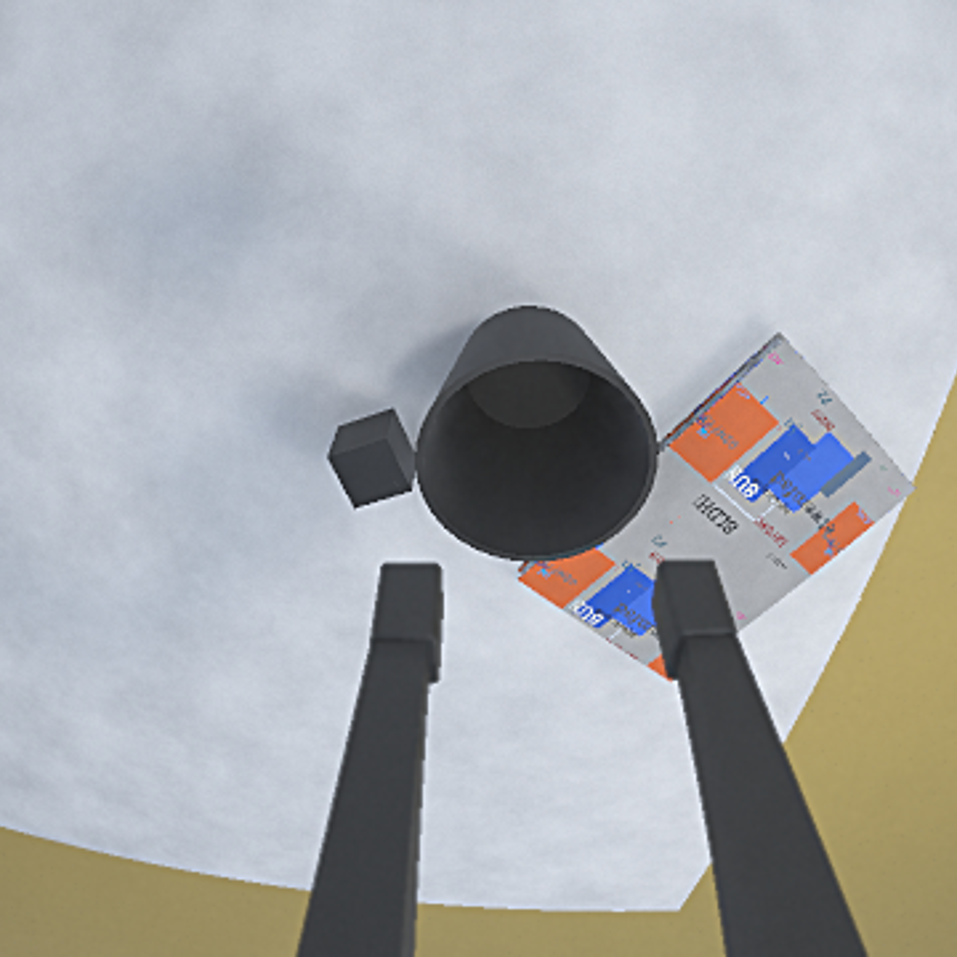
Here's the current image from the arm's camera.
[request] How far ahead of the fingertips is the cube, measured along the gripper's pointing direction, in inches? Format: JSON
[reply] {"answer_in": 7.6}
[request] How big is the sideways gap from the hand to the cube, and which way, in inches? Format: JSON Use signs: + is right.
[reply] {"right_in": -2.4}
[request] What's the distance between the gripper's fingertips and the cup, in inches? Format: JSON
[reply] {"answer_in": 9.1}
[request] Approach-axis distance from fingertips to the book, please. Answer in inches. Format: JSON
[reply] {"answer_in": 8.2}
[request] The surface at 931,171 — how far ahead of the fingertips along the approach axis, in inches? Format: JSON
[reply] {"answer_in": 8.9}
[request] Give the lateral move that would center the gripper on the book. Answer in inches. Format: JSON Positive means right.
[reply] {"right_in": 4.5}
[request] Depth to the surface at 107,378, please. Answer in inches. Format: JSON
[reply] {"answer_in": 14.0}
